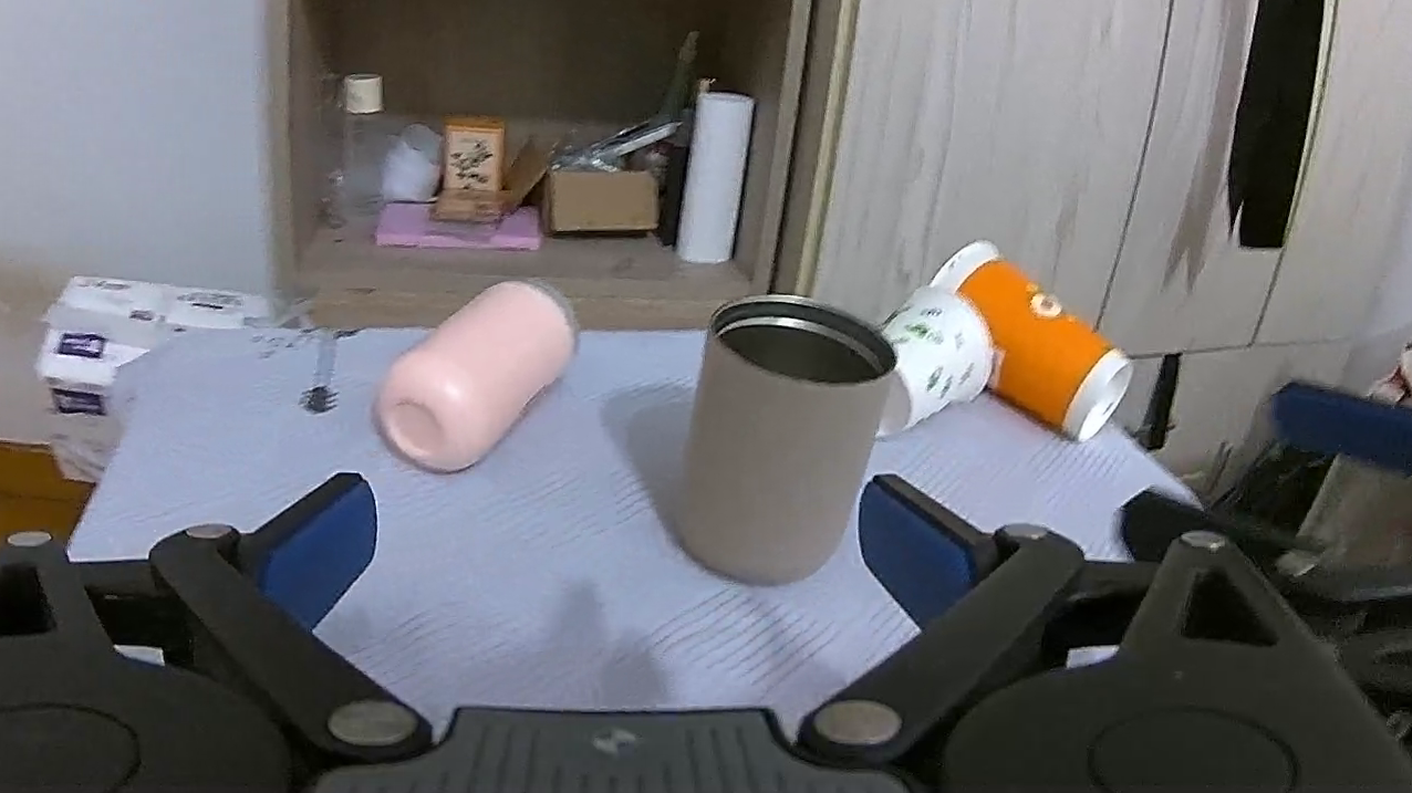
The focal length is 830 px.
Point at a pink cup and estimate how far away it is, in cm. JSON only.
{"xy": [454, 394], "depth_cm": 35.5}
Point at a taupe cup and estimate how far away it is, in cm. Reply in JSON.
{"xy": [761, 489], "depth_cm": 30.5}
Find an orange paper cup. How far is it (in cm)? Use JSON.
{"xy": [1056, 369], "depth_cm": 44.7}
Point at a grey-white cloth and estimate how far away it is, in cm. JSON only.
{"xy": [528, 578], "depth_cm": 31.7}
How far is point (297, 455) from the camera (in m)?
0.371
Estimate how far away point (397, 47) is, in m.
0.940
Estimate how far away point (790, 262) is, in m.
0.801
